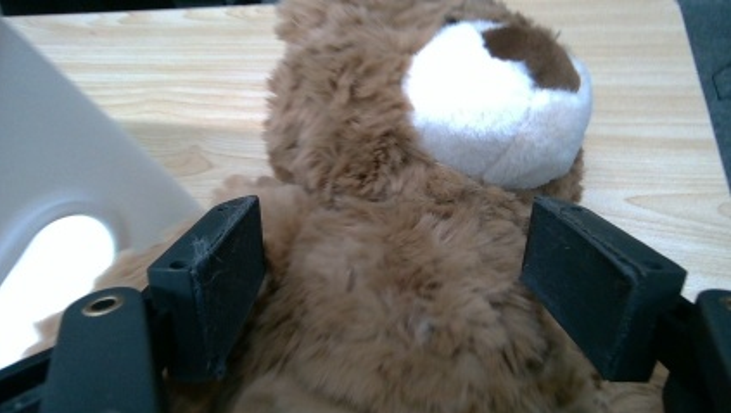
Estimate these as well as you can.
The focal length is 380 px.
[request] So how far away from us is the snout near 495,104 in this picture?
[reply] 10.7 cm
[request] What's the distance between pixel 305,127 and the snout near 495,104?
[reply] 5.5 cm
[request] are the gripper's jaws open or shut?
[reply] the jaws are open.
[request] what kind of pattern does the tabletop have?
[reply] light wood grain
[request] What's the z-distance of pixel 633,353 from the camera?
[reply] 6.8 cm
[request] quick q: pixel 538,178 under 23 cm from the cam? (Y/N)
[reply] Y
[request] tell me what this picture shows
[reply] a brown plush animal with a white muzzle sits between two black gripper fingers, with a pale object with a hole in it off to the left.
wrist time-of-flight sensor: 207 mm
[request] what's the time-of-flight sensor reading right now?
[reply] it's reading 207 mm.
